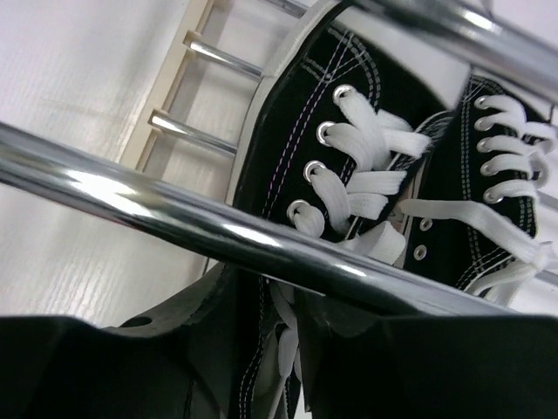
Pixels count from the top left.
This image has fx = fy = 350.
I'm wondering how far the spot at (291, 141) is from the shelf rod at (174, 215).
about 0.069 metres
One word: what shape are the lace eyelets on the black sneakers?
Round
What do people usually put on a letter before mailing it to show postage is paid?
A stamp
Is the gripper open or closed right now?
Open, at least partly
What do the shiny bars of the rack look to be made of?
Polished metal, maybe chrome
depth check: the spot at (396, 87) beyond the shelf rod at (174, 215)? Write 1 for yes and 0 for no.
1
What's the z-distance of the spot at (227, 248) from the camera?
about 0.093 metres
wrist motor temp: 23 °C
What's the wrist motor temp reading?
23 °C
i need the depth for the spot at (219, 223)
about 0.092 metres
